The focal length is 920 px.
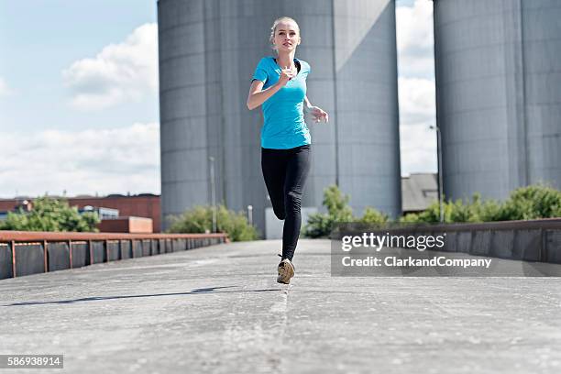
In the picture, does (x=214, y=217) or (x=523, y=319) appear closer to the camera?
(x=523, y=319)

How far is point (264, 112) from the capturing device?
7555 millimetres

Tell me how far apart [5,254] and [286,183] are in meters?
5.90

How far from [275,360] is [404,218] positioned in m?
71.4

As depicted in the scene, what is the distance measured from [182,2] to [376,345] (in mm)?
78239

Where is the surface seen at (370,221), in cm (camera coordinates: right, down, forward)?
(710, 270, 7200)

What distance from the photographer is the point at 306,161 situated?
7457 millimetres

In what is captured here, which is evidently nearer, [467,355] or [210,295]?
[467,355]

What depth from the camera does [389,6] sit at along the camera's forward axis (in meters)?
78.1

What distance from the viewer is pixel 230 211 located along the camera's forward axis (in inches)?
3049

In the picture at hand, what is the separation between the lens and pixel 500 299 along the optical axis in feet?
19.5

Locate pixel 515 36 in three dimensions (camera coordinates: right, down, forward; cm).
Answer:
(1767, -1133, 6881)

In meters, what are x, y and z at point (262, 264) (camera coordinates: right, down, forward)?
(-0.24, 1.02, 12.09)

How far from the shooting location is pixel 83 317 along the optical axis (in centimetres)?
516

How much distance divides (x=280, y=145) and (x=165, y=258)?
37.5ft

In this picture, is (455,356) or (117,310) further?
(117,310)

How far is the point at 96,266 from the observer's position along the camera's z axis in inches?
612

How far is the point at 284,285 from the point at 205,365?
12.2 feet

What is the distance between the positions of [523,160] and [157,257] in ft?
170

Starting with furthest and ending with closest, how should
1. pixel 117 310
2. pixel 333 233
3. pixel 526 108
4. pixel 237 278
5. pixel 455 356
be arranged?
pixel 526 108 > pixel 333 233 > pixel 237 278 > pixel 117 310 > pixel 455 356

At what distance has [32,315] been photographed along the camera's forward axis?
549 centimetres

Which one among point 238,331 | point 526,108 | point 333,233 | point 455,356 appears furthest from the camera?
point 526,108

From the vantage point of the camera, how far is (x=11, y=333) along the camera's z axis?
4.62 metres
